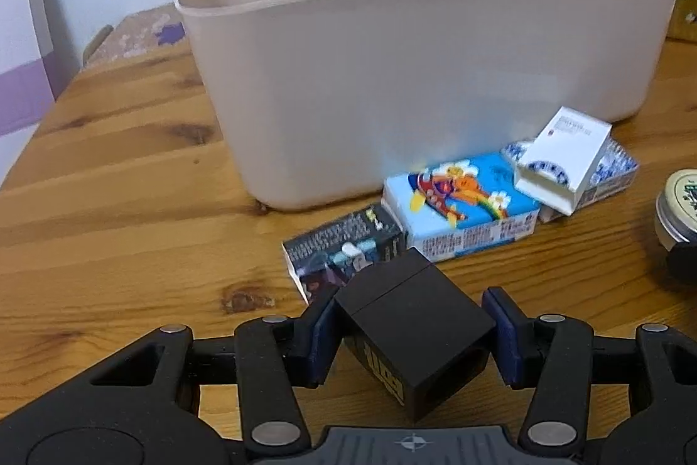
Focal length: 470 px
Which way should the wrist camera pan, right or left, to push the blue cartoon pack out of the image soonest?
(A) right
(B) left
(B)

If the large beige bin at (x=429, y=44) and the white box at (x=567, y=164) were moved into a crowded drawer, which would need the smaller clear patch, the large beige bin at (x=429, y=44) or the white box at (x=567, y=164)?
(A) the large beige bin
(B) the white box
(B)

